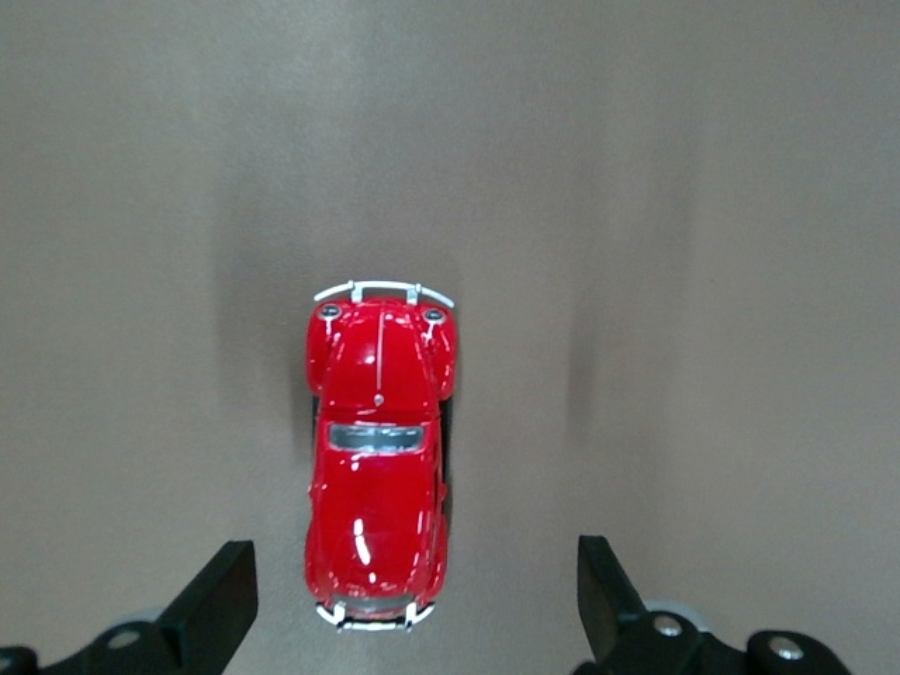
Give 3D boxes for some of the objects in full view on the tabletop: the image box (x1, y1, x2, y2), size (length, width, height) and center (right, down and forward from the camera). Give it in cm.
1. red toy car: [305, 281, 457, 630], [11.0, 4.3, 3.2], [-2.1, 3.9, 17.0] cm

